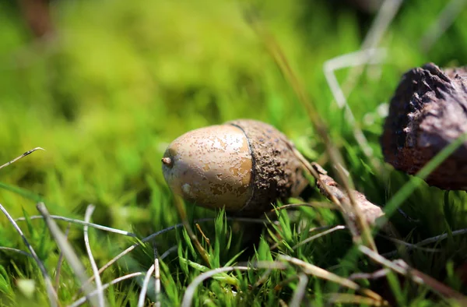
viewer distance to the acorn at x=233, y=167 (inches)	4
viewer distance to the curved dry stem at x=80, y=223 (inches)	4
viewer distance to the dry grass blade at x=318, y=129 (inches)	3
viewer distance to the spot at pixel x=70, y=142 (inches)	5
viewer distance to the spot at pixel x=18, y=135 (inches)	5
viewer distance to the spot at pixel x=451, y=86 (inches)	3
